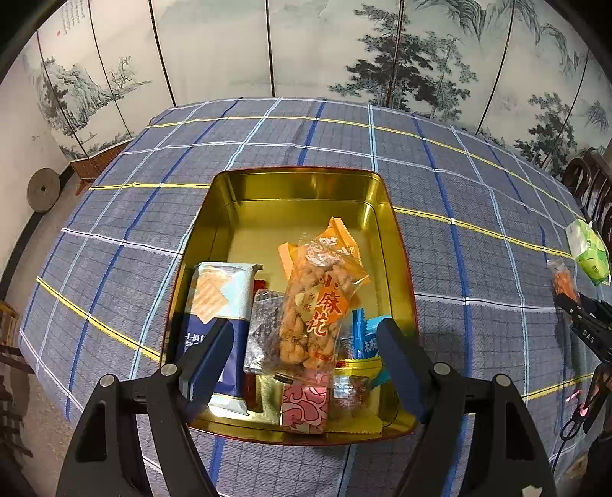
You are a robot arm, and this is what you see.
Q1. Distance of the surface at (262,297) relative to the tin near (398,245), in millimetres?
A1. Roughly 118 millimetres

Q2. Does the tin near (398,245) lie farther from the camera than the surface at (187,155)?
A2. Nope

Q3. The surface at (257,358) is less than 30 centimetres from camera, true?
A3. Yep

